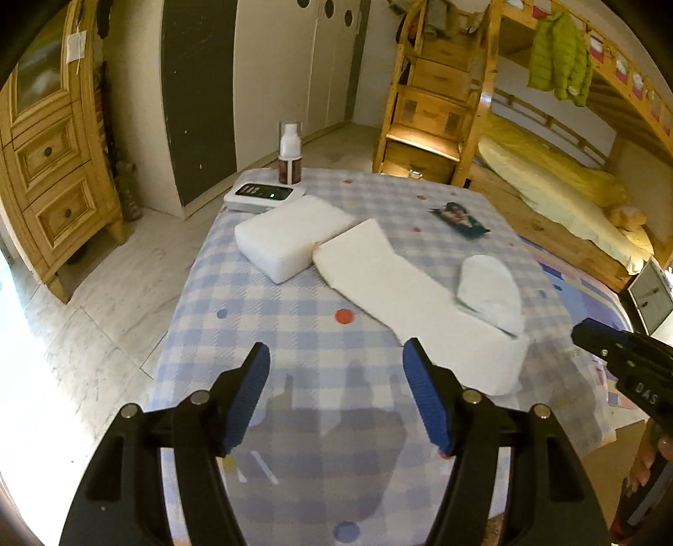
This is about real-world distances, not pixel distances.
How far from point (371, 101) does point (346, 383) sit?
9.147 feet

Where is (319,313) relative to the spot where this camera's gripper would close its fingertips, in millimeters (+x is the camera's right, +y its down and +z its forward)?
(-12, -11, 75)

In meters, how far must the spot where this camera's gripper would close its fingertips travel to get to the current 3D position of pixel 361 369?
0.055

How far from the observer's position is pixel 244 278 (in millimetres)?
222

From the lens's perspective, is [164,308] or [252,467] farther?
[164,308]

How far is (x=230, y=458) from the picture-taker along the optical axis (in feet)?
0.402

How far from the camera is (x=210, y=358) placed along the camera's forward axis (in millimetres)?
168

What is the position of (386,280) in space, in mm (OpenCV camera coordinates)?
(47, -4, 237)

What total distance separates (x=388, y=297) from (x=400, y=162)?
1.376m

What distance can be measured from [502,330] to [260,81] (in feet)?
4.579

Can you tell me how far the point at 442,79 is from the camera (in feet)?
4.223

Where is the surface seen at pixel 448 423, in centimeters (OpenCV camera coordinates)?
(3.4, 4.2, 6.6)

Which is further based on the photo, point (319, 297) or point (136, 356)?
point (136, 356)

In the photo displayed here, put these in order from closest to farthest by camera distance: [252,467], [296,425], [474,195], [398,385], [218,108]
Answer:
[252,467], [296,425], [398,385], [474,195], [218,108]

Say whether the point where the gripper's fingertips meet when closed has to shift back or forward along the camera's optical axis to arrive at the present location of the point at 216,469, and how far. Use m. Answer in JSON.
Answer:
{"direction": "back", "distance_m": 0.084}

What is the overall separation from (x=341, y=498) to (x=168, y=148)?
1068 millimetres

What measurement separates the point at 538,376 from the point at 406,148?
1.406 m

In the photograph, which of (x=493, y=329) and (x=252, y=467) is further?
(x=493, y=329)

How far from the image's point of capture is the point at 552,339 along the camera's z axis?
0.672ft

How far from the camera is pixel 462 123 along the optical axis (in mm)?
1208

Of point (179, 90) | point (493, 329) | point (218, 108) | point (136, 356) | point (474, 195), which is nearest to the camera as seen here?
point (493, 329)

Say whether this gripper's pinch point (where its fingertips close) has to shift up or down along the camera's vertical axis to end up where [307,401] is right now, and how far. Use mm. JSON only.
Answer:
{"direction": "down", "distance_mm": 41}

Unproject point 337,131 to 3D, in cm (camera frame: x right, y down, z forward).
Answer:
(2.0, -136.5, 202.8)

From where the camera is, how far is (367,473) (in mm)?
126

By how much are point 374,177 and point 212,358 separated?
357mm

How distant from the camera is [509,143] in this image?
1.508 meters

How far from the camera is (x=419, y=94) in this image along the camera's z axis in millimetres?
1188
